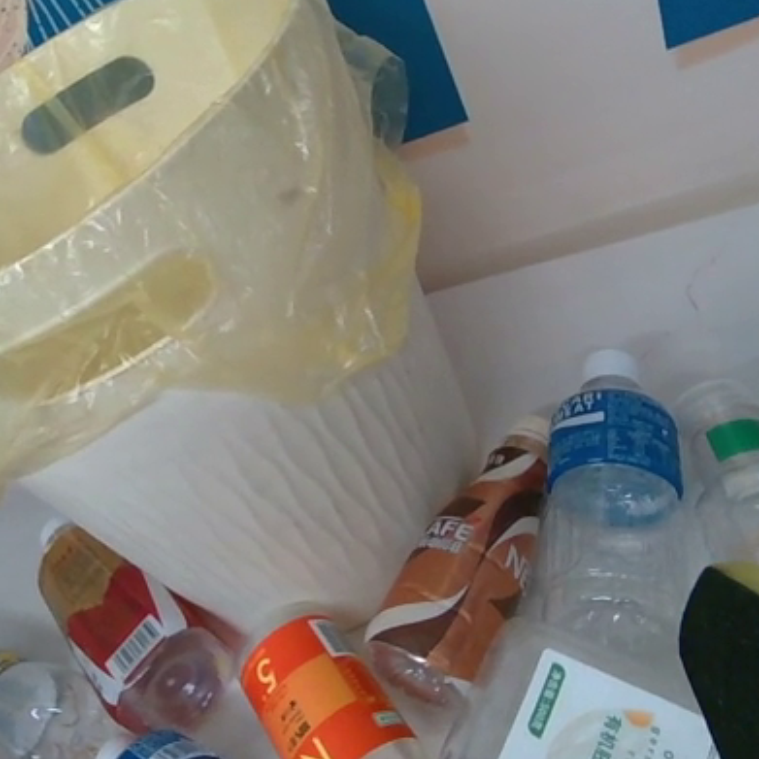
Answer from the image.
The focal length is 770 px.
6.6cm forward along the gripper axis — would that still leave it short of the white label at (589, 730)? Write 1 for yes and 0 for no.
1
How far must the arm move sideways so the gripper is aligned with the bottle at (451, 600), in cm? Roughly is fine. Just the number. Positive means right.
+7
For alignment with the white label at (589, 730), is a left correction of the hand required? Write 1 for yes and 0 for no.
0
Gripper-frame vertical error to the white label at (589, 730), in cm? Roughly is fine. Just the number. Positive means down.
+20
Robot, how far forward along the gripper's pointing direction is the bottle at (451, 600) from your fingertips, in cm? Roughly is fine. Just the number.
19
